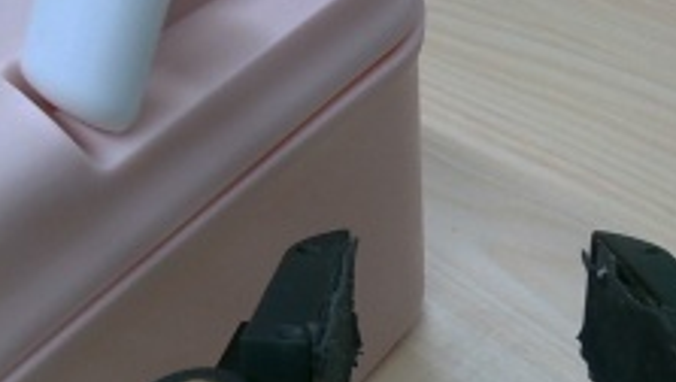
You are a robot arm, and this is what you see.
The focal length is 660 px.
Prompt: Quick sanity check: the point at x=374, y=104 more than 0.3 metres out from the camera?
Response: No

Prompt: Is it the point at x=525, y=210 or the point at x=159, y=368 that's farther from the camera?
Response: The point at x=525, y=210

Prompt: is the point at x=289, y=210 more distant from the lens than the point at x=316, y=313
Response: Yes

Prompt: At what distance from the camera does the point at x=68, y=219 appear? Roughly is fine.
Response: 0.10 metres

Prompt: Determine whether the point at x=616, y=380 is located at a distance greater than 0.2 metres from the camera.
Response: No

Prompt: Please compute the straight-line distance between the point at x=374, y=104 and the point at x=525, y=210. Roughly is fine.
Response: 0.14 metres

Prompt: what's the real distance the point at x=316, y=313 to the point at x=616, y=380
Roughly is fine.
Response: 0.04 metres

